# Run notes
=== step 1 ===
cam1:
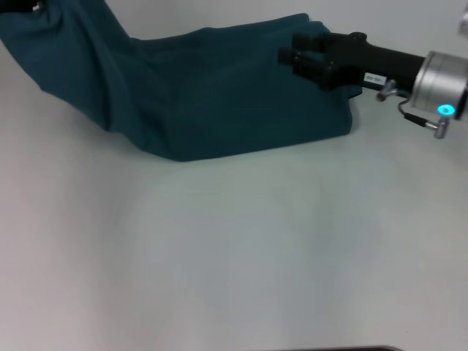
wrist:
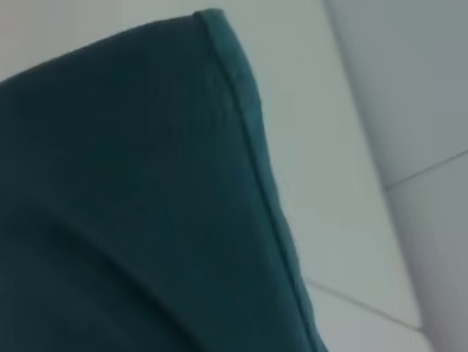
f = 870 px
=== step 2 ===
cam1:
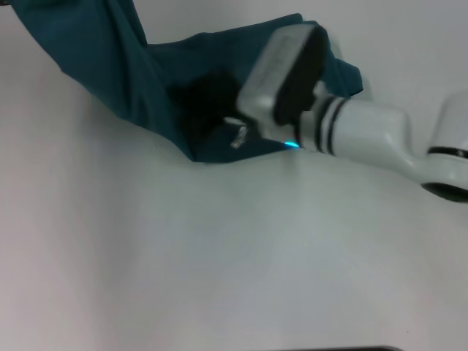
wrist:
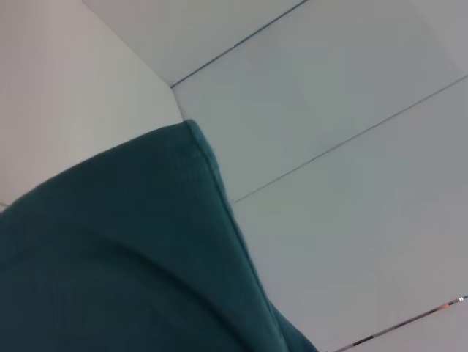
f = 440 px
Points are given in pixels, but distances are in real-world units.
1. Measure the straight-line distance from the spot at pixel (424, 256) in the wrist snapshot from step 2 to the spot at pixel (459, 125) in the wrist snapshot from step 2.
28.1 centimeters
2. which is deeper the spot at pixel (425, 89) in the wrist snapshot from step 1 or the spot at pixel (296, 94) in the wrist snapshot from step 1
The spot at pixel (425, 89) in the wrist snapshot from step 1
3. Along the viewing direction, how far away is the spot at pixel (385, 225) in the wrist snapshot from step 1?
102.5 centimeters
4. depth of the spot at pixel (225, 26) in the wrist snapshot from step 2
112.9 centimeters
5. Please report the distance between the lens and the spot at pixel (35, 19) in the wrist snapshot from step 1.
56.4 centimeters
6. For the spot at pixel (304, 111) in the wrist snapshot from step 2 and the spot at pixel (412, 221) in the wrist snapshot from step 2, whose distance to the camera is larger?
The spot at pixel (304, 111) in the wrist snapshot from step 2
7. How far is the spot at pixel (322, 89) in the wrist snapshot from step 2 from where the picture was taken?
106.6 centimeters
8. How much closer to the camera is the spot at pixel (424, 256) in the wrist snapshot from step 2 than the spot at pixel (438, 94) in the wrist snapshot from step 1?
21.5 centimeters
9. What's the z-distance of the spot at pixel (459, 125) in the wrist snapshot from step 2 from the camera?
92.1 centimeters
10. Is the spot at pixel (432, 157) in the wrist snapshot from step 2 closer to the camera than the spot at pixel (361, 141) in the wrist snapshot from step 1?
Yes
